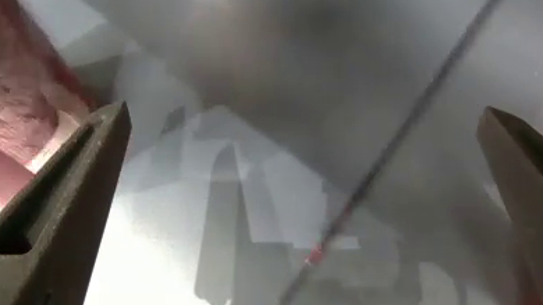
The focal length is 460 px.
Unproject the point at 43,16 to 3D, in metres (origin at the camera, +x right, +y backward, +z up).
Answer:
(-0.126, -0.247, 0.075)

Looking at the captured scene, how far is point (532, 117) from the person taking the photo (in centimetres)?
24.3

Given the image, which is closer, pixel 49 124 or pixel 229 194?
pixel 49 124

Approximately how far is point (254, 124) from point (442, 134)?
0.099 metres

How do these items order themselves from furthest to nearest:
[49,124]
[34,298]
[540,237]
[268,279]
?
[268,279] > [49,124] > [540,237] > [34,298]

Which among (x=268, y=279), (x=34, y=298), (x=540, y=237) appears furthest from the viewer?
(x=268, y=279)

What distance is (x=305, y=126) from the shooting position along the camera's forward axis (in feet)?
0.777

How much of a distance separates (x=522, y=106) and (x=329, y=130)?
108 millimetres

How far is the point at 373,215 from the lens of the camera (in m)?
0.225

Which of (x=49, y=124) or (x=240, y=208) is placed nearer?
(x=49, y=124)

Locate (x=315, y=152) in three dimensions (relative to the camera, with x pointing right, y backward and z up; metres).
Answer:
(0.022, -0.233, 0.000)

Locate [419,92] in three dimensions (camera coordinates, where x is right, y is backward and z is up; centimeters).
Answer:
(8.1, -24.5, 3.3)

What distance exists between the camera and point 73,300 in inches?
3.42

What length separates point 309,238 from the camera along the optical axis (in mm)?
219

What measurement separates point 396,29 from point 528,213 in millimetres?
178

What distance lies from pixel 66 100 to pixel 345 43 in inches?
5.84

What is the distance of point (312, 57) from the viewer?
0.248m

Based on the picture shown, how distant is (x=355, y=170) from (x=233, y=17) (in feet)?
0.357

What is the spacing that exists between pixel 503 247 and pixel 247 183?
130 millimetres

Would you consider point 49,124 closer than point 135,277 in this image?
Yes

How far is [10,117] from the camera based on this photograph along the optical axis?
0.461ft

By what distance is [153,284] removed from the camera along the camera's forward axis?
21.2 cm

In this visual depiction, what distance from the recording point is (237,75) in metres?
0.243
